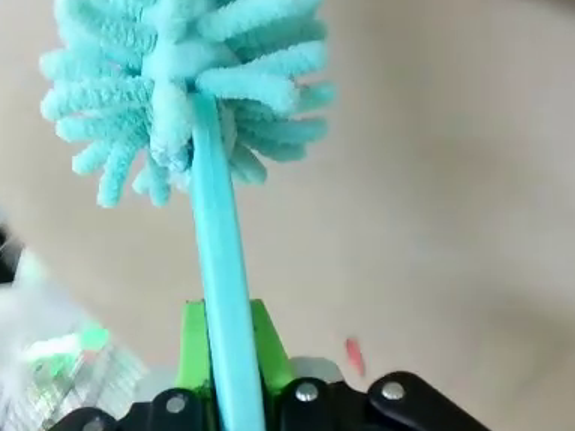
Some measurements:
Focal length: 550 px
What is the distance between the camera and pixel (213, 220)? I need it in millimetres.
123 millimetres or so.

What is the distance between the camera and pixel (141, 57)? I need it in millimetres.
140 millimetres or so.

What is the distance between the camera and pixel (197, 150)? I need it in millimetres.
132 millimetres or so.

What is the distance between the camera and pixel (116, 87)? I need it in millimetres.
140 millimetres or so.

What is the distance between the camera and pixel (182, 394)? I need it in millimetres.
106 millimetres or so.

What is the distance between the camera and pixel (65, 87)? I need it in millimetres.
141 millimetres or so.

